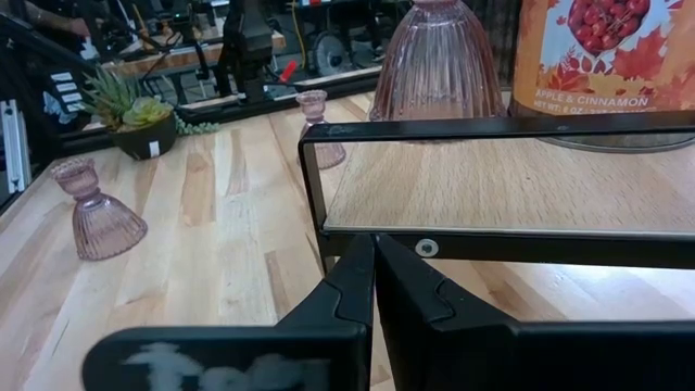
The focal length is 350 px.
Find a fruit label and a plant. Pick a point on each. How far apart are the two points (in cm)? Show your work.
Fruit label: at (606, 49), depth ≈ 12.2 cm
Plant: at (114, 93), depth ≈ 54.1 cm
Offset in the image plane ≈ 46.2 cm
Depth offset = 54.1 - 12.2 = 41.9 cm
Total distance = sqrt(offset in the image plane^2 + depth offset^2) = sqrt(46.2^2 + 41.9^2) = 62.4 cm
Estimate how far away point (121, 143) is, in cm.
54.4
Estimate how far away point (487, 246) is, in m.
0.109
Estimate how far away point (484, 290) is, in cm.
26.8
